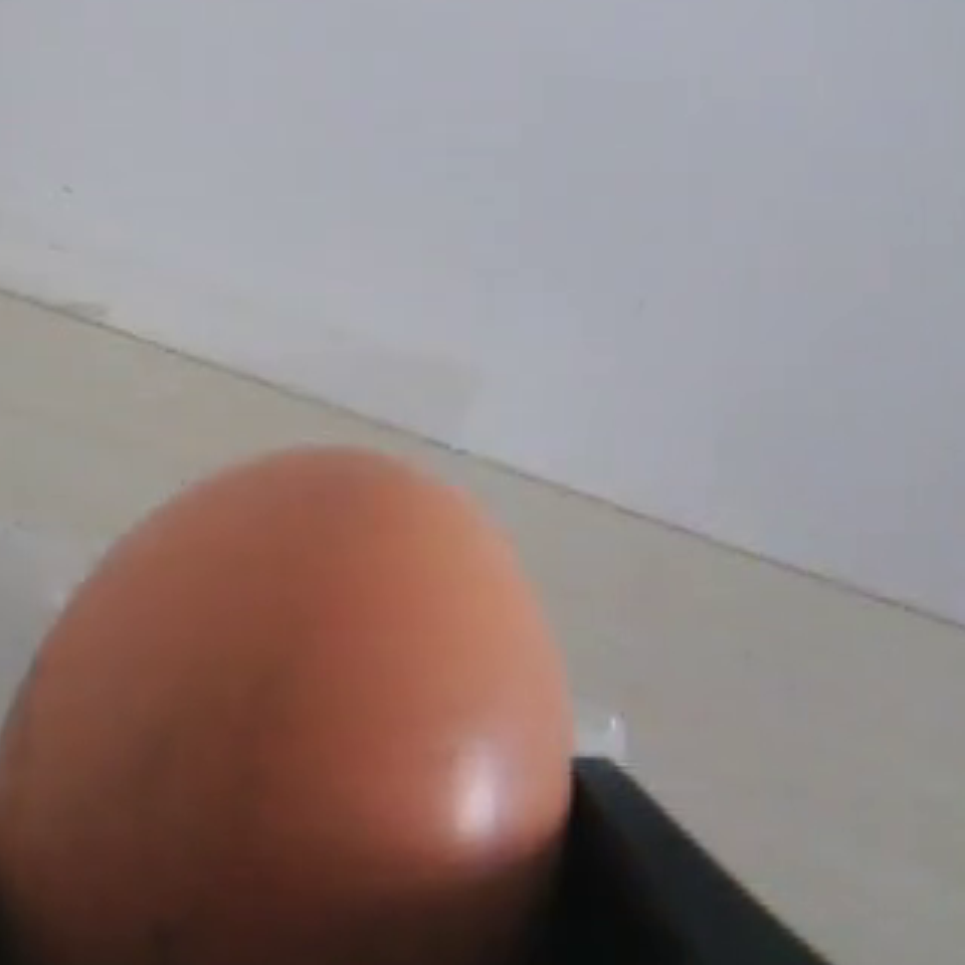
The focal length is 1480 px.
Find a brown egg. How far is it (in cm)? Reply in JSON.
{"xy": [281, 788], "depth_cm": 9.1}
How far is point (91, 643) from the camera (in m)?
0.10
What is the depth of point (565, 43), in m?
0.46
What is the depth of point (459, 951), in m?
0.10
